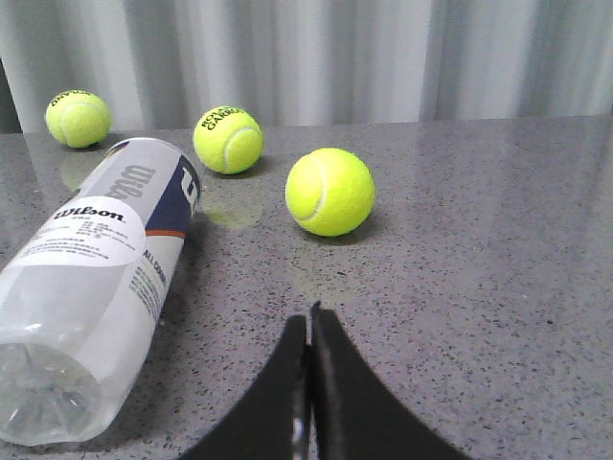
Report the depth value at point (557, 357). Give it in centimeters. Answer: approximately 23.5 cm
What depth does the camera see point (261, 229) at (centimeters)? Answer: approximately 36.4 cm
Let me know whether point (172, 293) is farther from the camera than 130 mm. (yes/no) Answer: yes
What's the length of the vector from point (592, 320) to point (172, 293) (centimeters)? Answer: approximately 24.3 cm
